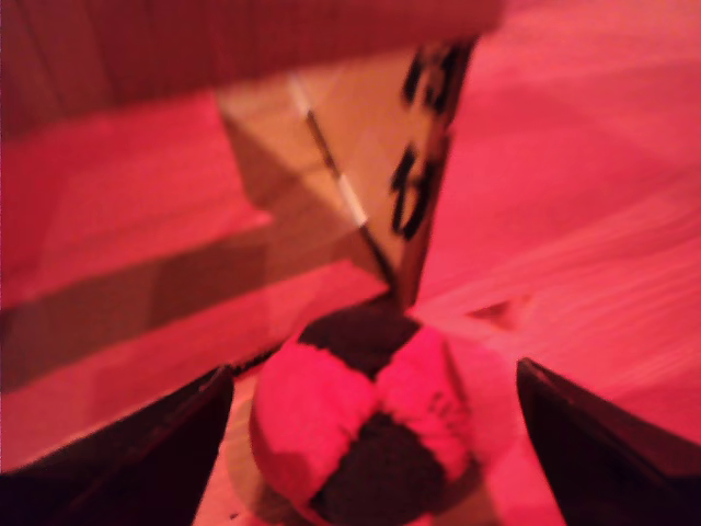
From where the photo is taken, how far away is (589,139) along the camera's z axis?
0.866 ft

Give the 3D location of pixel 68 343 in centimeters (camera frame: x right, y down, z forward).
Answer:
(-8.4, 2.3, 14.7)

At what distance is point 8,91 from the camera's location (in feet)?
0.23

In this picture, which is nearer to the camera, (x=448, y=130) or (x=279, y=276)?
(x=448, y=130)

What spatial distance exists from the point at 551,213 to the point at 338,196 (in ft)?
0.35

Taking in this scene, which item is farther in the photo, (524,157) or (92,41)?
(524,157)

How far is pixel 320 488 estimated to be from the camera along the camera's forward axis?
109 mm

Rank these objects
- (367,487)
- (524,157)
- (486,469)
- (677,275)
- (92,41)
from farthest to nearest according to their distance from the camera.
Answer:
1. (524,157)
2. (677,275)
3. (486,469)
4. (367,487)
5. (92,41)

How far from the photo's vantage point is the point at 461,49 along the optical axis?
0.365 ft

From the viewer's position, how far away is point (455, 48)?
0.11 metres

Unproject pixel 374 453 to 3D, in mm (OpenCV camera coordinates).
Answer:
(5, 42, 111)

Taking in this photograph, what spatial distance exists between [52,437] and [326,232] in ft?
0.34

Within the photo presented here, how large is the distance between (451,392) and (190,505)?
0.06m

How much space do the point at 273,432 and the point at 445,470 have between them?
0.134 feet

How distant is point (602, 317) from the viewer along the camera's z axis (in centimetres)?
18.8

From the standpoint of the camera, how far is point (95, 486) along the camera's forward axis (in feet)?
0.25

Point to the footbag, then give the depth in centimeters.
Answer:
[368, 422], 11.3 centimeters

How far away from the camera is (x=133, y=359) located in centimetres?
15.1
